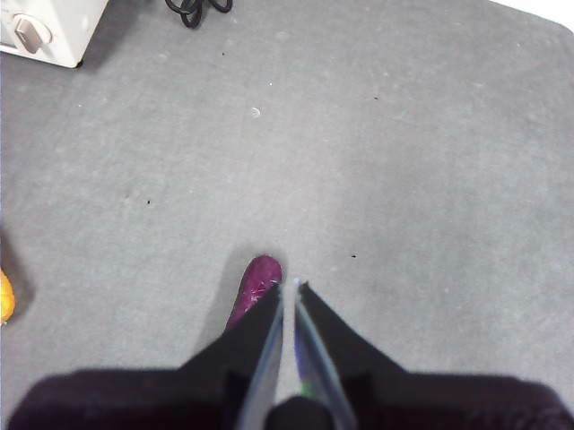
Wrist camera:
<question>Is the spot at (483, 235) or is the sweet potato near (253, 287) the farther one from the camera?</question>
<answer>The spot at (483, 235)</answer>
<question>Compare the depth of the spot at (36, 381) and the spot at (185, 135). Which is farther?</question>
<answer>The spot at (185, 135)</answer>
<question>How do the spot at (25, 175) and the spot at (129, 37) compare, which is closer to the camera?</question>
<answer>The spot at (25, 175)</answer>
